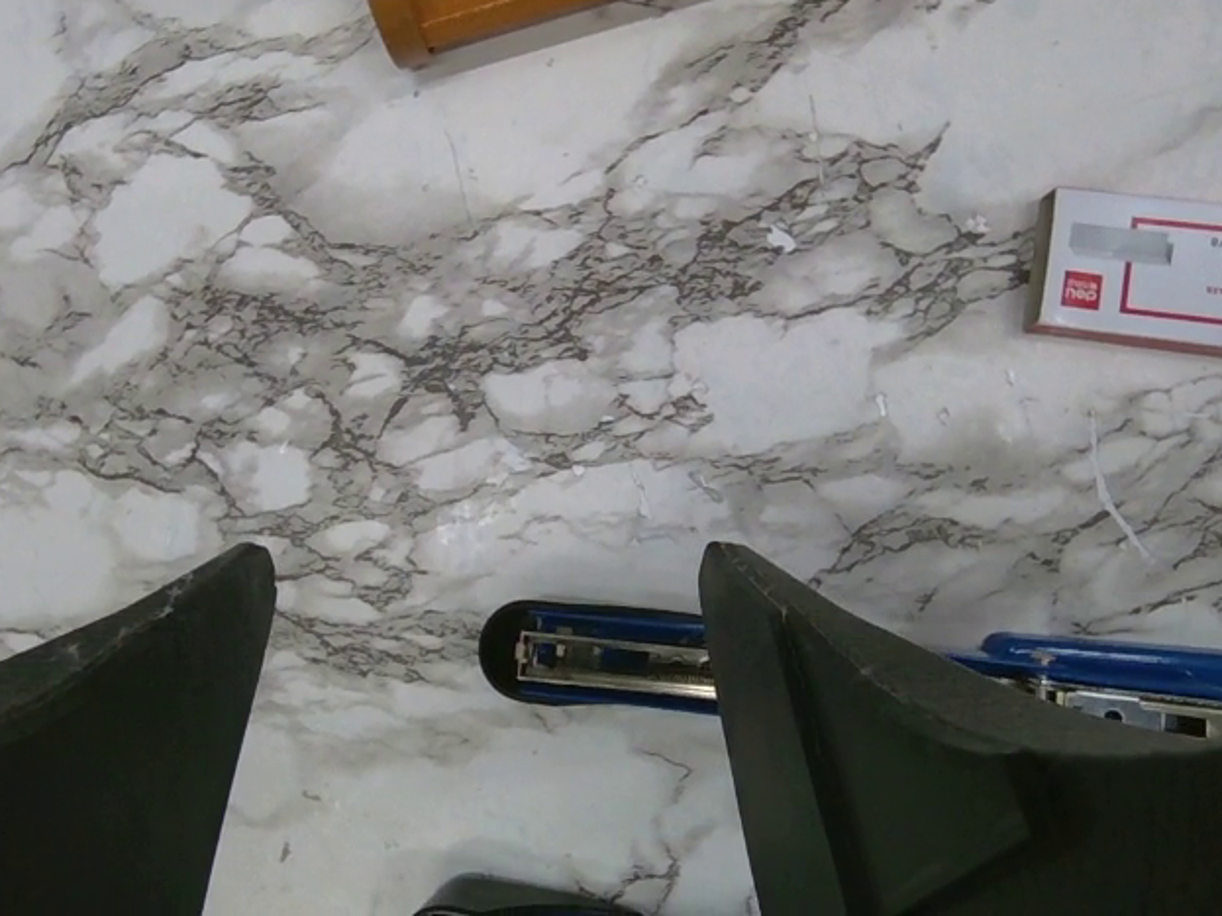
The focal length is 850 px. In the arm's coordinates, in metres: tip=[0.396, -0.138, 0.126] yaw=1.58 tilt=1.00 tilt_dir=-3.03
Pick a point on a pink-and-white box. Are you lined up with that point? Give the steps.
Pink-and-white box: at (1191, 277)
Where the gripper would land if lowered straight down: (559, 561)
Gap right in the image ≈ 0.173 m
Gap up in the image ≈ 0.075 m
Image right, in the arm's axes = (cos(yaw), sin(yaw)) = (cos(1.58), sin(1.58)) = (-0.009, 1.000)
Image up, in the arm's axes = (-sin(yaw), cos(yaw)) = (-1.000, -0.009)
Move = gap right × image right + gap up × image up = 0.173 × (-0.009, 1.000) + 0.075 × (-1.000, -0.009) = (-0.077, 0.172) m
Target = tip + move = (0.396, -0.138) + (-0.077, 0.172) = (0.319, 0.034) m
Length of the move = √((-0.077)² + 0.172²) = 0.188 m
Lined up (within 0.02 m)? 0.188 ≥ 0.02, so no
